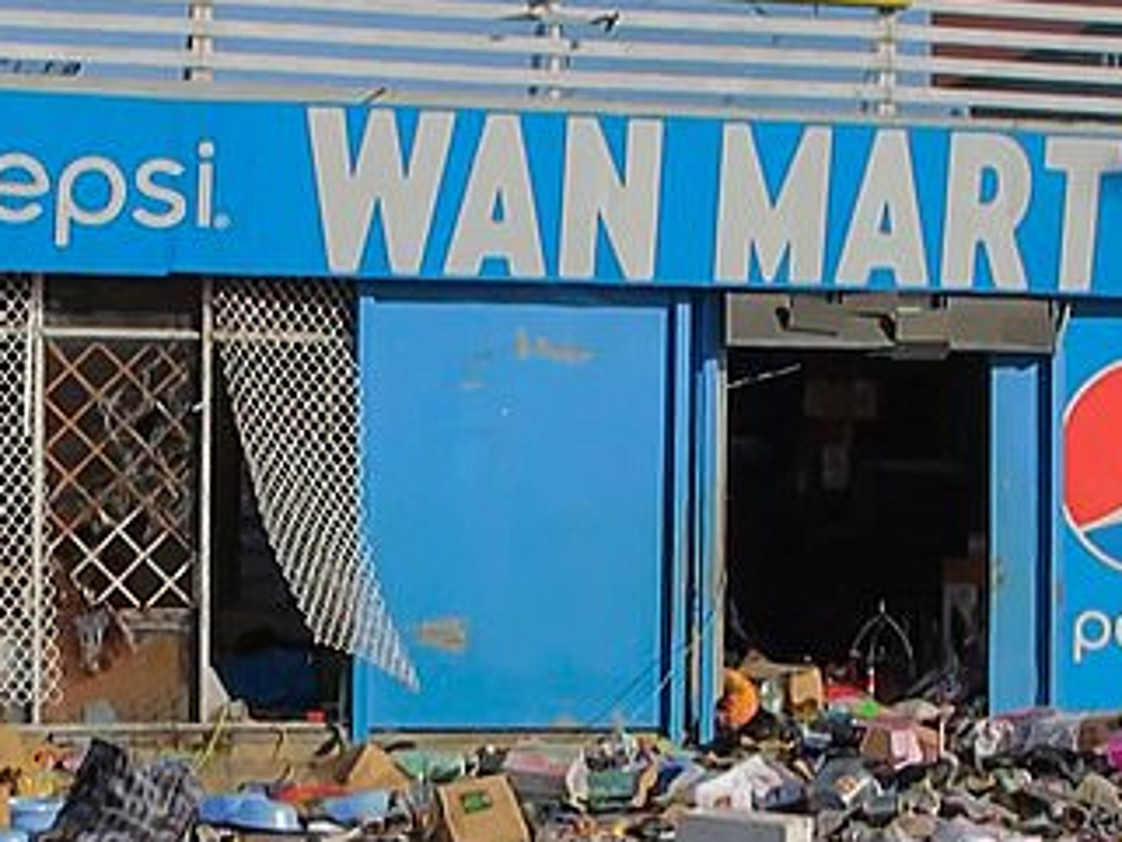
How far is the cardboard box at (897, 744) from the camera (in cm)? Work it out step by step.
Opposite edges: (862, 744), (940, 744)
True span ≈ 37.4 cm
Span in the image = 940 - 862 = 78 px
Focal length ≈ 2620 px
Distance = focal length · true span / span in the image = 2620 · 37.4 / 78 = 1256.3 cm
